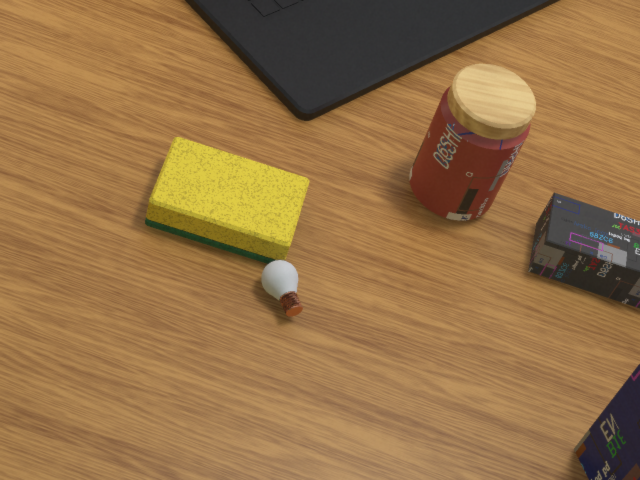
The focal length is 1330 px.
The jar at (472, 141) has a depth from the camera of 875 millimetres.
The bulb at (282, 285) has a depth from the camera of 849 millimetres.
Of the pair the sponge at (226, 201) and pixel (484, 30), the one farther out is pixel (484, 30).
